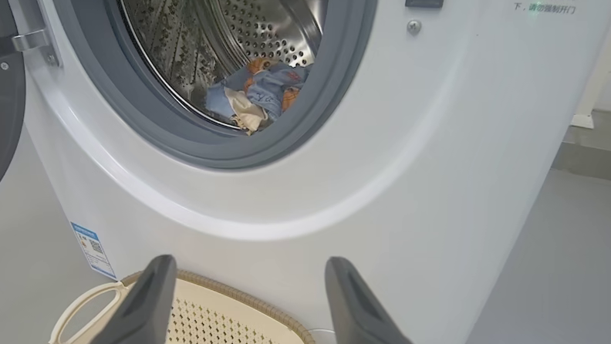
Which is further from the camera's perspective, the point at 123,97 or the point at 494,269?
the point at 123,97

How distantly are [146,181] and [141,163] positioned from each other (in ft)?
0.083

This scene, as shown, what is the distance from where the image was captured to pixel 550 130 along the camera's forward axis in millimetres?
238

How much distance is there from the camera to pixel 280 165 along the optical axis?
1.160ft

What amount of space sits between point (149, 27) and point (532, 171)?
50.8 centimetres

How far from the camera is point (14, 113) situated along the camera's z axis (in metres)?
0.378

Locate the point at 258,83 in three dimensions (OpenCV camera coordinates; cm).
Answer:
(-5.7, -10.4, 45.1)

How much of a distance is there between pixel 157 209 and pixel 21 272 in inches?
16.38

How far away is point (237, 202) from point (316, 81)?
16.2cm

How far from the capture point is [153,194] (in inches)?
17.22

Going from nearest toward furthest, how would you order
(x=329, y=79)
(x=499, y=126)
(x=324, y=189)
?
(x=499, y=126)
(x=329, y=79)
(x=324, y=189)

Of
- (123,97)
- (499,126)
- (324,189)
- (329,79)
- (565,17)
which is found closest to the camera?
(565,17)

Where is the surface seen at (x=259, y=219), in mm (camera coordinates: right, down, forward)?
(-48, 49, 389)

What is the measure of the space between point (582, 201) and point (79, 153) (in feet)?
2.987

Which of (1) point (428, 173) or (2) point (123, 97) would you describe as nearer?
(1) point (428, 173)

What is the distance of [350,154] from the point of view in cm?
31.6

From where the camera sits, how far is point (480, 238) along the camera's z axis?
28.8 centimetres

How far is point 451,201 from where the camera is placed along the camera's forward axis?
0.928 ft

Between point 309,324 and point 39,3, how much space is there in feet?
1.482

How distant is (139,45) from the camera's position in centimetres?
44.4

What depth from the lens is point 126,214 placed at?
464 millimetres

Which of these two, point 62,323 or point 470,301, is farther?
point 62,323

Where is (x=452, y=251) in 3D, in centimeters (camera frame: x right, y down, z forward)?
(11.0, 6.1, 30.3)
